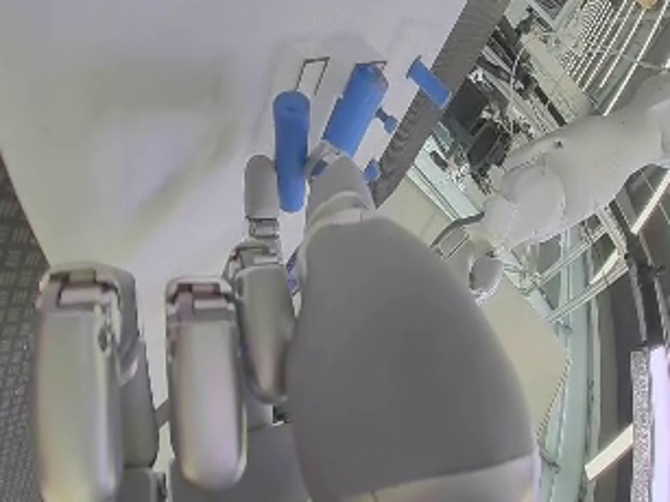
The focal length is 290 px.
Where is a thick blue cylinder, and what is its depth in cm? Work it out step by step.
Pixel: (361, 103)
Opposite edges: (339, 99), (374, 116)
Size in the image = √((374 - 339)² + (116 - 99)²) = 39 px
True size ≈ 2.2 cm
Distance = focal length · true size / size in the image = 290 · 2.2 / 39 = 16.4 cm
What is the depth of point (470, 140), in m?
1.569
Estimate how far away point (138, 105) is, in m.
0.084
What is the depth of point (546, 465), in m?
1.544
